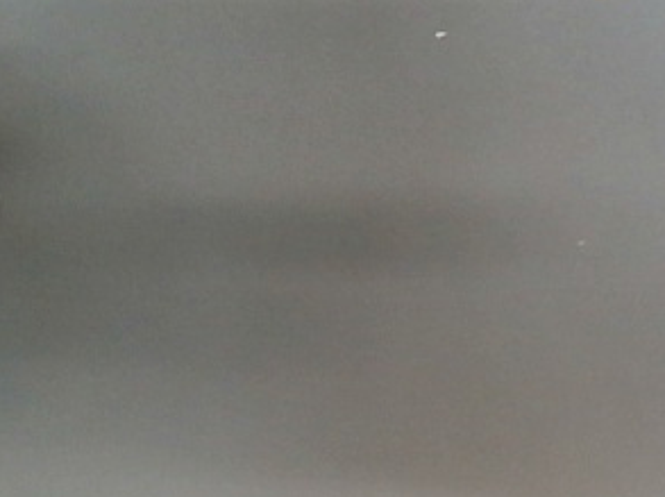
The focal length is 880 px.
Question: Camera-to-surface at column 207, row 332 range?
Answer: 0.55 meters

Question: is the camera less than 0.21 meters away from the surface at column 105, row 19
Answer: Nope

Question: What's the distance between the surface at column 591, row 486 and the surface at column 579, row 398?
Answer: 0.07 meters

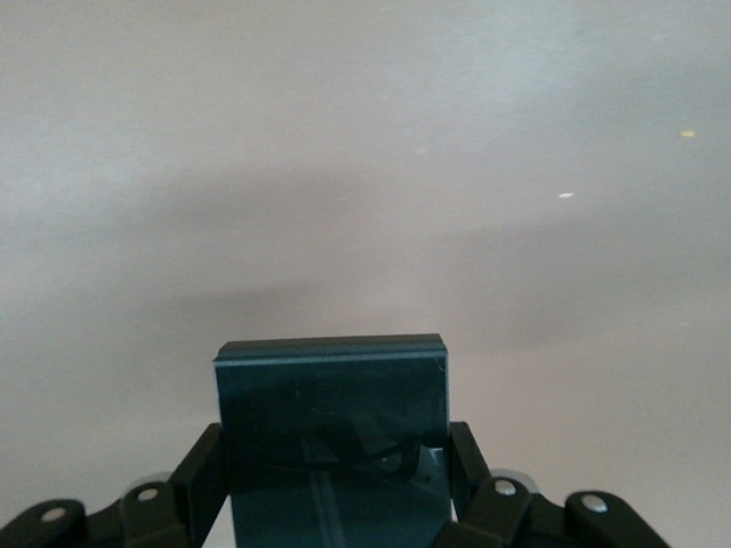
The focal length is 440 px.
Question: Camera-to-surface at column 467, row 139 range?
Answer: 0.27 meters

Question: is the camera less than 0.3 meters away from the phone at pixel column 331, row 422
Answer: Yep

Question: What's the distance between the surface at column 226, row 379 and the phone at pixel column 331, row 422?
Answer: 0.03 meters

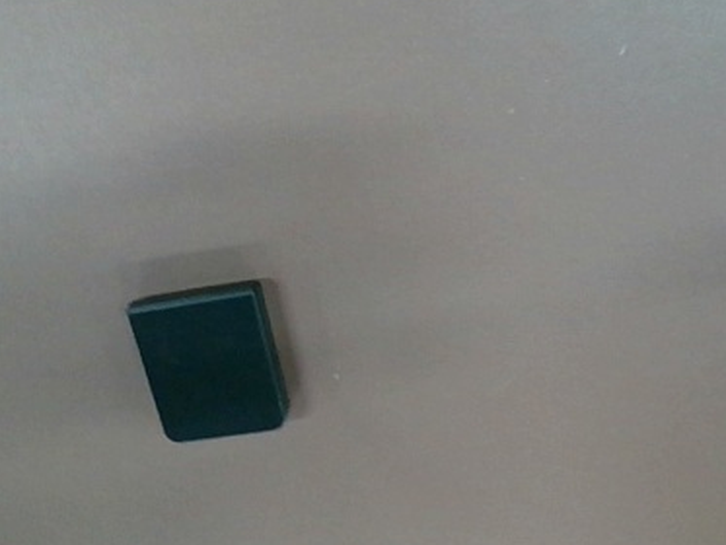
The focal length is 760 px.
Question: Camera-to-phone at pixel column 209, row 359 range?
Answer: 0.41 meters

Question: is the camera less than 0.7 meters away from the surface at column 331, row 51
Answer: Yep

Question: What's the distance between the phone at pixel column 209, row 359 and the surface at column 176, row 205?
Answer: 0.08 meters

